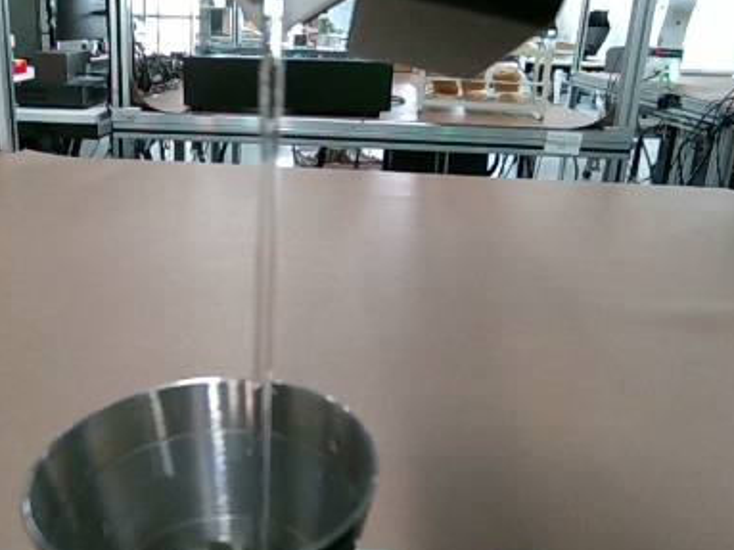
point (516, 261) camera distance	74 cm
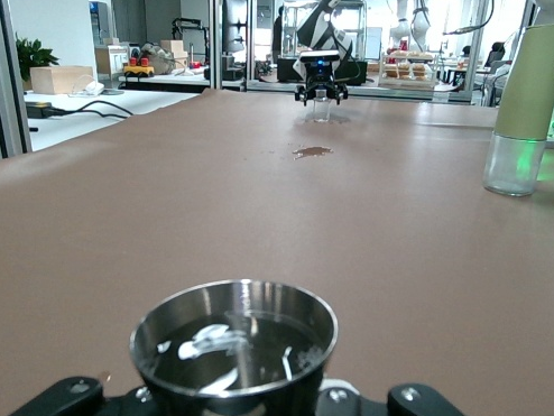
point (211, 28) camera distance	170 cm
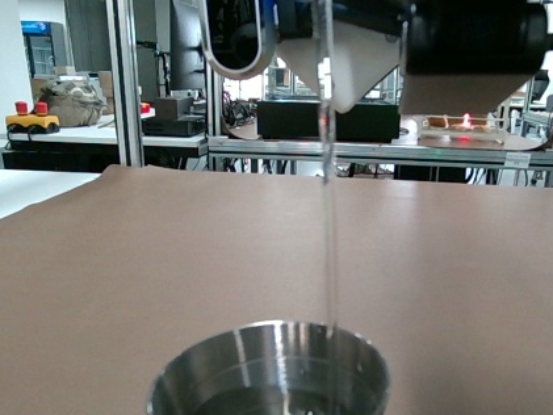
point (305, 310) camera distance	49 cm
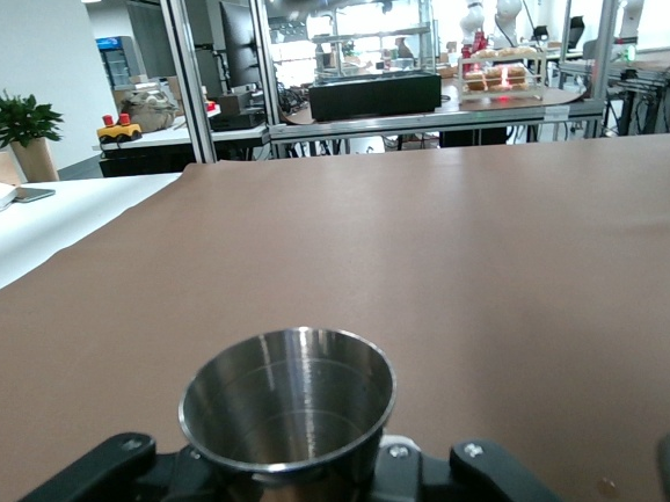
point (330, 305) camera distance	46 cm
